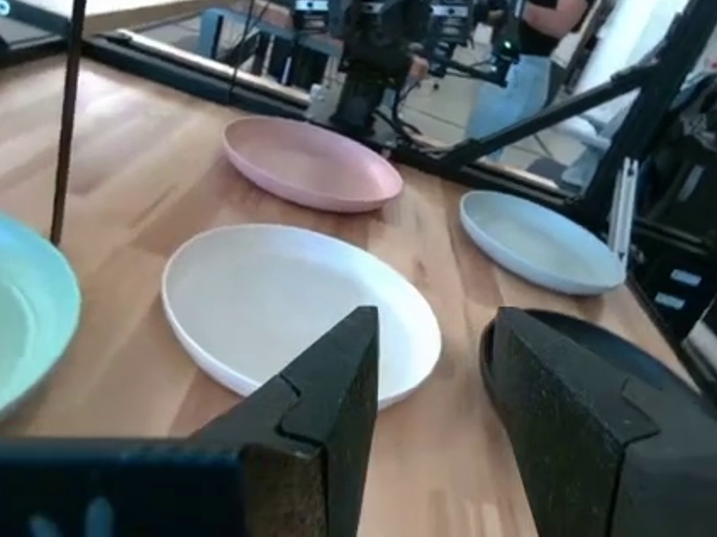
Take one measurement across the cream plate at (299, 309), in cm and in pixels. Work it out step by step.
Real size ≈ 18.6 cm
Edge pixels: (161, 300), (437, 327)
Size in pixels = √((437 − 161)² + (327 − 300)²) = 277 px
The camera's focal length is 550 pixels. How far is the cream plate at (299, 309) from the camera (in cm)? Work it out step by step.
Distance = focal length × real size ÷ size in pixels = 550 × 18.6 ÷ 277 = 36.9 cm
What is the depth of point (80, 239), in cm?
37.4
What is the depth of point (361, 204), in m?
0.547
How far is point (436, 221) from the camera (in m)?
0.625
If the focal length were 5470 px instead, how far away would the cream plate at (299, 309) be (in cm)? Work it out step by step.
Distance = focal length × real size ÷ size in pixels = 5470 × 18.6 ÷ 277 = 367.3 cm
